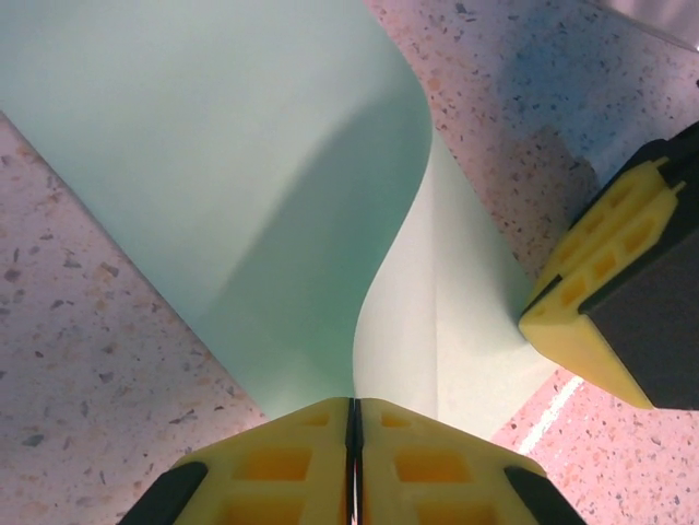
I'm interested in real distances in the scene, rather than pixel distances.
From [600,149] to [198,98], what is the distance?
0.142 meters

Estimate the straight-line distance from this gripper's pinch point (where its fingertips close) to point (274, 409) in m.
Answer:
0.038

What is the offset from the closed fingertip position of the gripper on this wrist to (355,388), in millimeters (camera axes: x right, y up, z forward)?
(1, -4, 36)

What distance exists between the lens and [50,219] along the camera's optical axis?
4.05 inches

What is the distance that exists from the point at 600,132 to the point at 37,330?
19.1 cm

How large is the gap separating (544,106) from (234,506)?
6.04 inches

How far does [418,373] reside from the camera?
5.31 inches

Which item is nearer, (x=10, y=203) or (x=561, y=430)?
(x=10, y=203)

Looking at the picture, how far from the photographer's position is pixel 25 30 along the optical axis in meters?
0.100

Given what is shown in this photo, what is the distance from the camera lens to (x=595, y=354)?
114 millimetres

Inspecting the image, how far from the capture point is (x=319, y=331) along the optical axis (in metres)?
0.126

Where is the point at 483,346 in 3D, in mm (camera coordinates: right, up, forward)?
(46, -29, 145)

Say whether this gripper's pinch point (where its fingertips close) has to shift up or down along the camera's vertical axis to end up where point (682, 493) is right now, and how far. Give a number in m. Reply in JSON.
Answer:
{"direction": "down", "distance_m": 0.064}

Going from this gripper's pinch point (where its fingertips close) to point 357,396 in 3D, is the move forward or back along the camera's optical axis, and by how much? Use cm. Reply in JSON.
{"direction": "forward", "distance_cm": 3.5}

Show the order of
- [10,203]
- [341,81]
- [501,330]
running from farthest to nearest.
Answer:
[501,330], [341,81], [10,203]

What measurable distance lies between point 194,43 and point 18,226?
6.4cm

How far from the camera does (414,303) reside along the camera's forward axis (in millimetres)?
134

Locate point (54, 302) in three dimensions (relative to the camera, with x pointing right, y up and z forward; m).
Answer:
(-0.073, -0.010, 0.104)

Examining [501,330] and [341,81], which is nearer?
[341,81]

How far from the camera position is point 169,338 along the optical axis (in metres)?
0.113

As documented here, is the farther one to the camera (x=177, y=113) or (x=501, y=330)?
(x=501, y=330)

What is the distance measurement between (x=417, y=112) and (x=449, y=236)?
4.1 centimetres

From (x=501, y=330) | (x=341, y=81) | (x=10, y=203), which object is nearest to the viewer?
(x=10, y=203)

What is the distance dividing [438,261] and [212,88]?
0.276 ft

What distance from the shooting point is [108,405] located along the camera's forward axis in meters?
0.108

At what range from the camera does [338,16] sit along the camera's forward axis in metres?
0.124

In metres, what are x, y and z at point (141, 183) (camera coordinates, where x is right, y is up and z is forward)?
(-0.054, 0.020, 0.109)
